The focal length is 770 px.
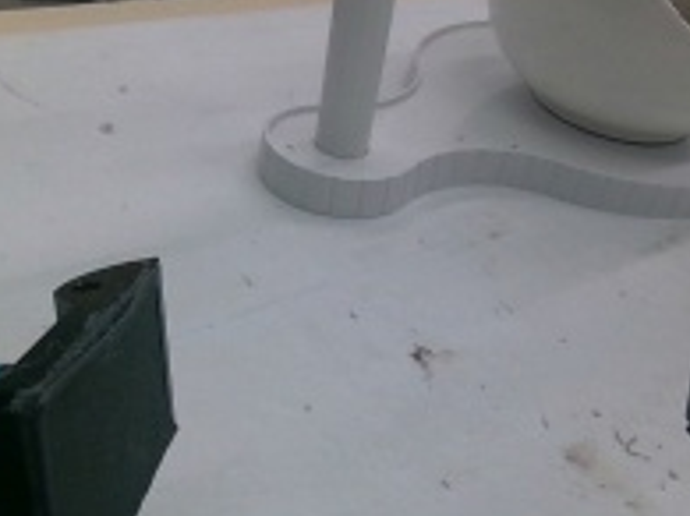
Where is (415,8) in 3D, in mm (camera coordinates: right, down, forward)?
(42, -148, 464)

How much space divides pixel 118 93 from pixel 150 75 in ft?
0.07

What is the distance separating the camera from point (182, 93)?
1.095 feet

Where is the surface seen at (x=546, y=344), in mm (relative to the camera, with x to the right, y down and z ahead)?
(62, 27, 234)

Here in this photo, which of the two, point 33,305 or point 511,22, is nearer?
point 33,305

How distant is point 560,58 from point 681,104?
5.0cm

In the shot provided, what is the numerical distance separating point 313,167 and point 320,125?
0.02 m

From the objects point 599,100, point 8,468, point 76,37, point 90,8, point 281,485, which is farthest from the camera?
point 90,8

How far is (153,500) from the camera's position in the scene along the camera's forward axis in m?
0.17

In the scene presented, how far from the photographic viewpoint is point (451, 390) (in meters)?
0.21

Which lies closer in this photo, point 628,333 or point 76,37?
point 628,333

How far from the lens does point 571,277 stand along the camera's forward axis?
266 millimetres

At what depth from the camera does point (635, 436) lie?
0.21 m

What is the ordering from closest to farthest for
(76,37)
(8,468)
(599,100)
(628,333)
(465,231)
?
(8,468), (628,333), (465,231), (599,100), (76,37)

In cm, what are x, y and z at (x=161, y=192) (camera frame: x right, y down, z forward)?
(-6.4, -2.2, 27.0)

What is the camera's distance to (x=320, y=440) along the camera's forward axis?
0.19 meters

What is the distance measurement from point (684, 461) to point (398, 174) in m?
0.14

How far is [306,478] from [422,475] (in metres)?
0.03

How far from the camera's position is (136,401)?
9.3 centimetres

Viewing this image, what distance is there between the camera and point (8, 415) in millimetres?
71

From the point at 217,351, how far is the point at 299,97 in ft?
0.55

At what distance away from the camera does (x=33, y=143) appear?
11.12 inches
